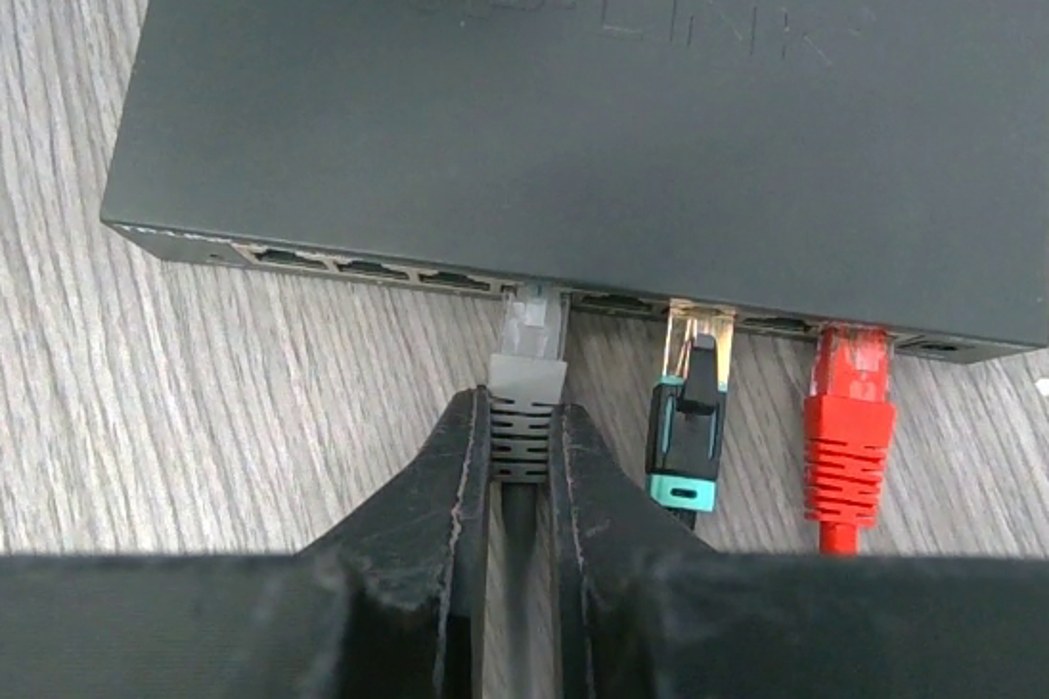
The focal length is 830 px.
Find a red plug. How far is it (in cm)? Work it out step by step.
Location: (848, 416)
Edges: (806, 440), (891, 440)
Span in pixels = 891 - 806 = 85 px
Physical span ≈ 1.5 cm
Distance from the camera = focal length * physical span / span in pixels = 830 * 1.5 / 85 = 14.6 cm
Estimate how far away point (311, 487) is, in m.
0.151
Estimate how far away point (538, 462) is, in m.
0.139
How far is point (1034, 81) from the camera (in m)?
0.146
